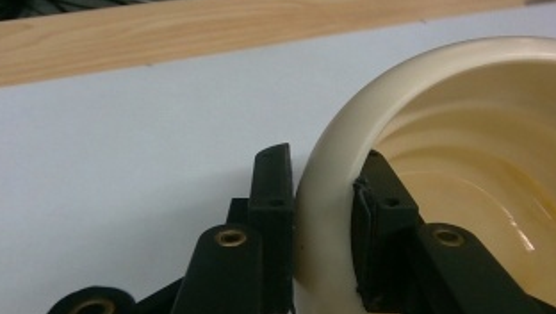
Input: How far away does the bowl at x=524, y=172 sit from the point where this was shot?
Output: Roughly 0.167 m from the viewpoint.
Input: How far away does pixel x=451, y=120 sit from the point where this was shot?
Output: Roughly 0.155 m from the viewpoint.
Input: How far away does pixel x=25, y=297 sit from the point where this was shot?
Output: Roughly 0.161 m from the viewpoint.
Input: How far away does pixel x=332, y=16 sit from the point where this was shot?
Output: Roughly 0.321 m from the viewpoint.
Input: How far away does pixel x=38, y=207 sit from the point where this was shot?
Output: Roughly 0.185 m from the viewpoint.
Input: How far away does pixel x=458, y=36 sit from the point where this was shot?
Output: Roughly 0.283 m from the viewpoint.
